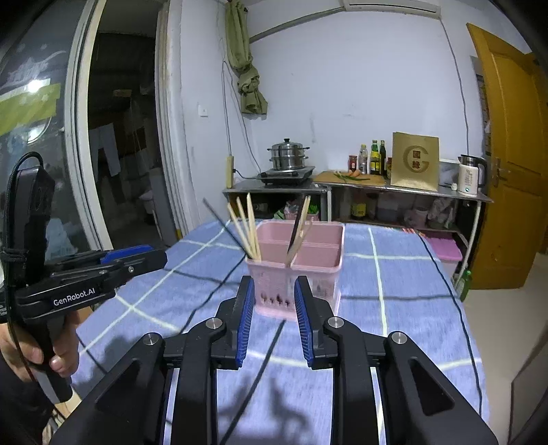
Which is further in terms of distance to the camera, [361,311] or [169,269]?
[169,269]

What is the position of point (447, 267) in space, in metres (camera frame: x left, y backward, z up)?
(-1.127, -0.994, -0.243)

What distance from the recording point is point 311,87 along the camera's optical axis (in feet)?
4.54

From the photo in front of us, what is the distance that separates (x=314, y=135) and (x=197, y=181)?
0.97 meters

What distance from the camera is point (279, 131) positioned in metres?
1.65

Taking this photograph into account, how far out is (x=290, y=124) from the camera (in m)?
1.59

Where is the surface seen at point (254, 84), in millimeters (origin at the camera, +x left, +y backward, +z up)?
(147, -1426, 1197)

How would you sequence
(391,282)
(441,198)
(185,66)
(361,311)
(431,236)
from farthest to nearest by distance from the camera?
(431,236), (441,198), (185,66), (391,282), (361,311)

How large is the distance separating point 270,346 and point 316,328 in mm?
251

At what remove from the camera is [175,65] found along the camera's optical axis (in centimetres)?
92.8

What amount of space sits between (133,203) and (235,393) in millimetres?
3784

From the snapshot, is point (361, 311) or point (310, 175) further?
point (310, 175)

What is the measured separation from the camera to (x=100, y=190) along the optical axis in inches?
97.16

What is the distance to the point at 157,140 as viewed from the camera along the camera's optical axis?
2414mm

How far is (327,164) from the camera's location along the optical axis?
1.59m

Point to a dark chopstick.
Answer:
[219, 219]

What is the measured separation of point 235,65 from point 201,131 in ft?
2.30

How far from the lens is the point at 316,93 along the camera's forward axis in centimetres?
138.9
